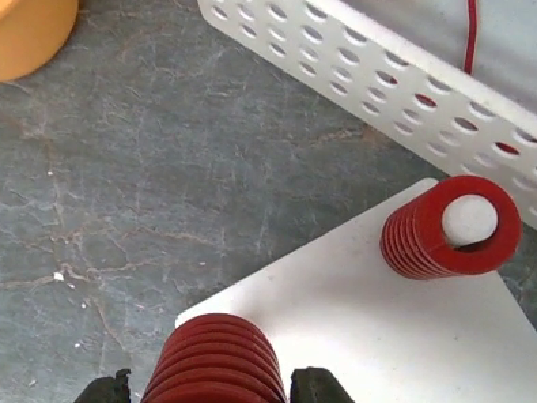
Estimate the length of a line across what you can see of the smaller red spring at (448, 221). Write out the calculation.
Real size ≈ 2.8 cm
Endpoints: (444, 180), (455, 275)
Size in pixels = √((455 - 444)² + (275 - 180)²) = 96 px
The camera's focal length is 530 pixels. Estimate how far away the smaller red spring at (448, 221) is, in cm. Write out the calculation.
Depth = focal length × real size / size in pixels = 530 × 2.8 / 96 = 15.5 cm
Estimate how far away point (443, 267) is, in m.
0.16
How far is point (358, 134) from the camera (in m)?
0.23
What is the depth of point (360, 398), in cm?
19.8
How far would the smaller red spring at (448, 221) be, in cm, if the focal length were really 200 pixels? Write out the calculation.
Depth = focal length × real size / size in pixels = 200 × 2.8 / 96 = 5.8 cm
